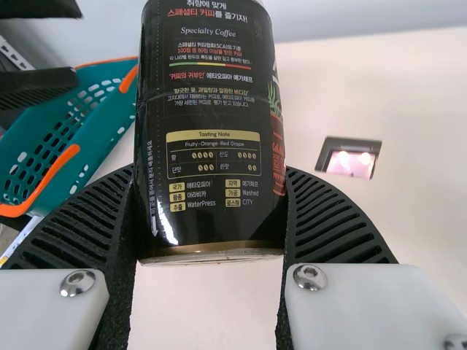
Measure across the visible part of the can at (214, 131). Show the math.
Real size ≈ 5.4 cm
Opposite edges: (136, 131), (282, 131)
Size in the image = 282 - 136 = 146 px
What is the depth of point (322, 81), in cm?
39.8
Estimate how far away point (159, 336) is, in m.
0.28
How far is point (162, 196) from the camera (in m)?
0.09
